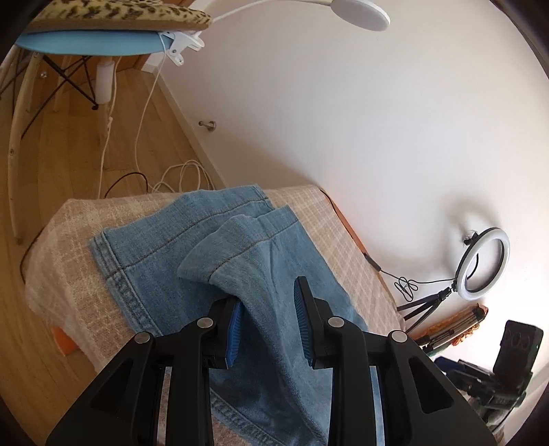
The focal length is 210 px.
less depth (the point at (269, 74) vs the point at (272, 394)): point at (272, 394)
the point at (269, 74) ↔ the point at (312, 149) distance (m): 0.346
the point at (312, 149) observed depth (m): 0.632
